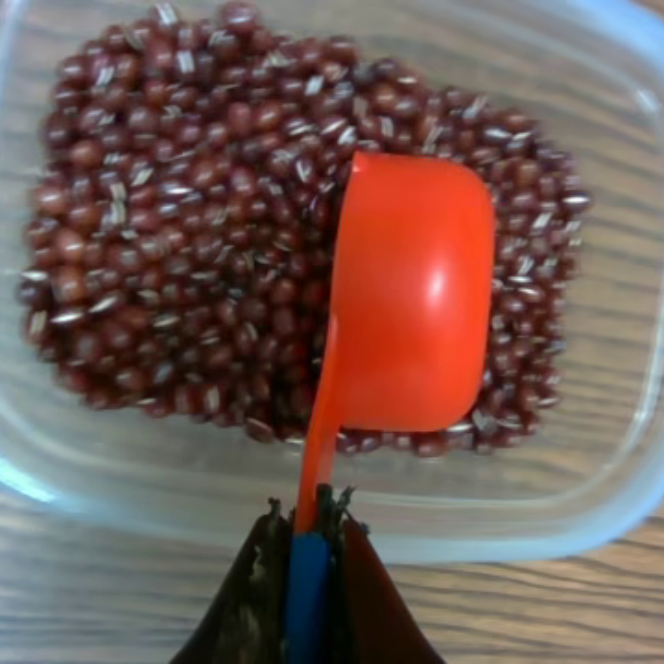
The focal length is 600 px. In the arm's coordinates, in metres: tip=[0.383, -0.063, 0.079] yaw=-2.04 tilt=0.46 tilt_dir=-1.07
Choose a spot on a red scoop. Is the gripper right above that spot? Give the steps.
Red scoop: pixel (414, 296)
Going straight down, the gripper lands at: (247, 432)
Gap right in the image ≈ 0.020 m
Gap up in the image ≈ 0.040 m
Image right, in the arm's axes = (cos(yaw), sin(yaw)) = (cos(-2.04), sin(-2.04)) = (-0.452, -0.892)
Image up, in the arm's axes = (-sin(yaw), cos(yaw)) = (0.892, -0.452)
Move = gap right × image right + gap up × image up = 0.020 × (-0.452, -0.892) + 0.040 × (0.892, -0.452) = (0.027, -0.036) m
New position = tip + move = (0.383, -0.063) + (0.027, -0.036) = (0.410, -0.099) m
Distance to move = √(0.027² + (-0.036)²) = 0.045 m
Lined up (within 0.02 m)? 0.045 ≥ 0.02, so no
